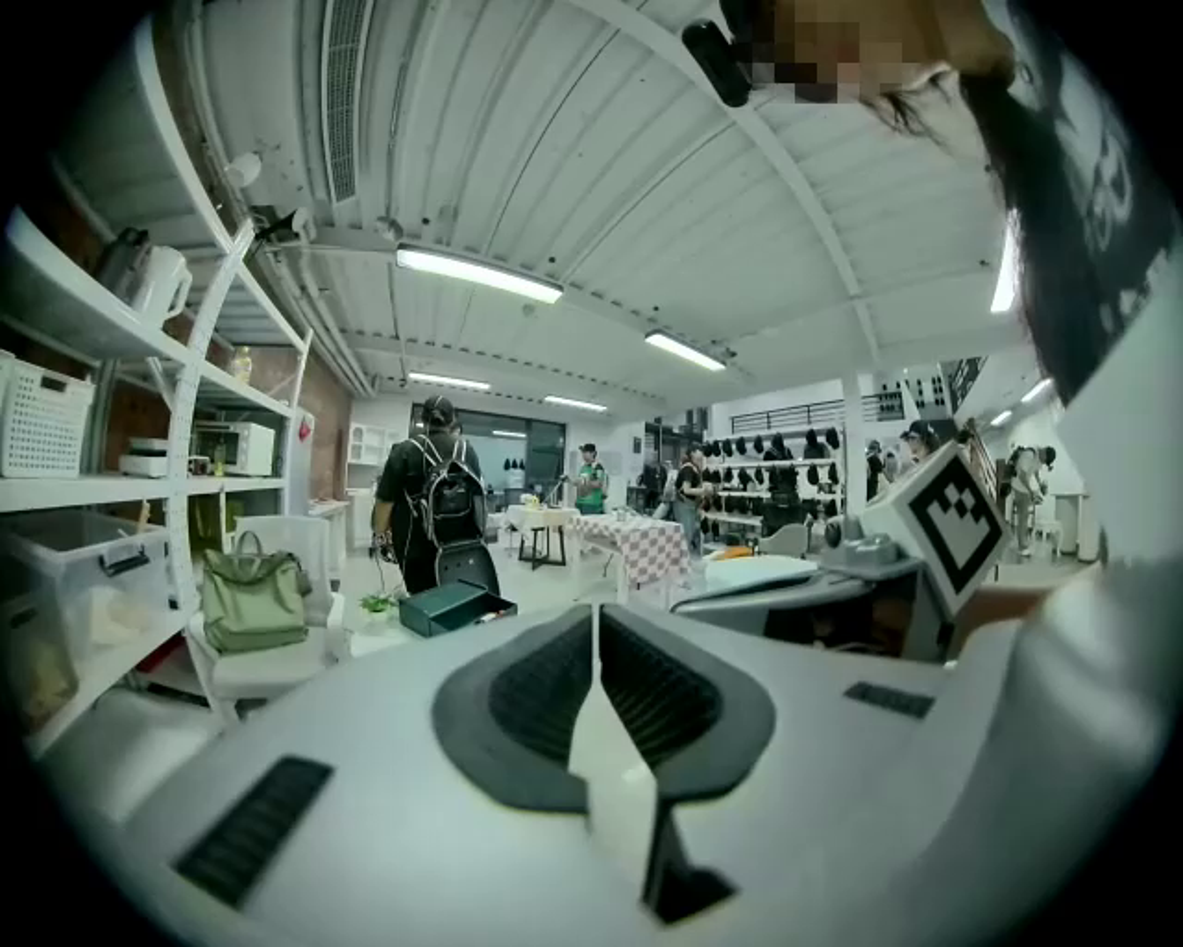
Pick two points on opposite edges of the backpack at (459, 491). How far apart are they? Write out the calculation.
True size: about 31.2 cm
Edges: (422, 491), (483, 491)
Apparent size = 483 - 422 = 61 px
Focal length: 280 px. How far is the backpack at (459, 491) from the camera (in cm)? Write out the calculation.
Distance = focal length * true size / apparent size = 280 * 31.2 / 61 = 143.2 cm
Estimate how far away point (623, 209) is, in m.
1.414
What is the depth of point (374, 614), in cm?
60.4
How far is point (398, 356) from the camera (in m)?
3.108
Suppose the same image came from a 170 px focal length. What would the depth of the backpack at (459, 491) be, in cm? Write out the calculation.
Distance = focal length * true size / apparent size = 170 * 31.2 / 61 = 87.0 cm
